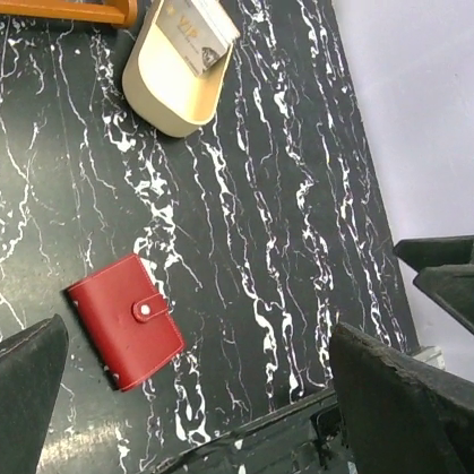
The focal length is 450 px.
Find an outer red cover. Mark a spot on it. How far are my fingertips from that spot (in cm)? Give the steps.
Where the fingertips would meet: at (195, 331), depth: about 14.9 cm
Outer red cover: at (122, 310), depth: about 39.4 cm
Ahead = object depth - fingertip depth = 39.4 - 14.9 = 24.5 cm
Right of the fingertips: about -6.8 cm
Down from the fingertips: about 1.3 cm
Straight-line distance = sqrt(ahead^2 + right^2 + down^2) = sqrt(24.5^2 + (-6.8)^2 + 1.3^2) = 25.5 cm
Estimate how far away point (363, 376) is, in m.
0.12
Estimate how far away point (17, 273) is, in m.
0.36
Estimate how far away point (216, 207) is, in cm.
52.4
